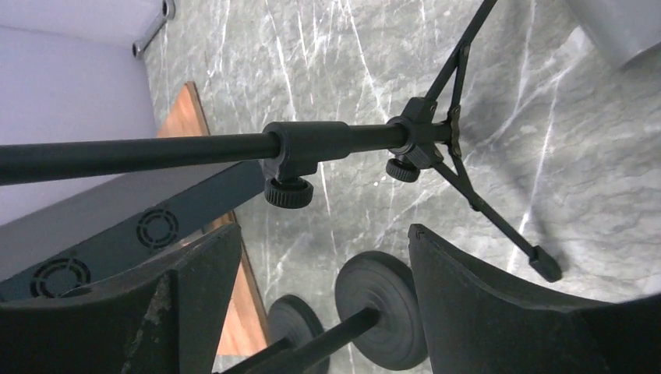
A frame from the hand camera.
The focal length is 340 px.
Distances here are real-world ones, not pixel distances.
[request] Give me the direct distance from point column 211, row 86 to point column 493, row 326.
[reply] 523mm
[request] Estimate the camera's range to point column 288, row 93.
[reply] 379mm
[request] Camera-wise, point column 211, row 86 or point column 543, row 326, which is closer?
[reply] point column 543, row 326
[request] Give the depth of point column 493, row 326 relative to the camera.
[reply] 68mm
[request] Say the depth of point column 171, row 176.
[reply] 403mm
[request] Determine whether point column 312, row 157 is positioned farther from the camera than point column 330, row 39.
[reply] no
